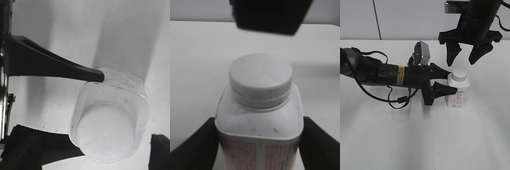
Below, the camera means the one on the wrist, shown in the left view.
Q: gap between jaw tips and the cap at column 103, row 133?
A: 2.2 cm
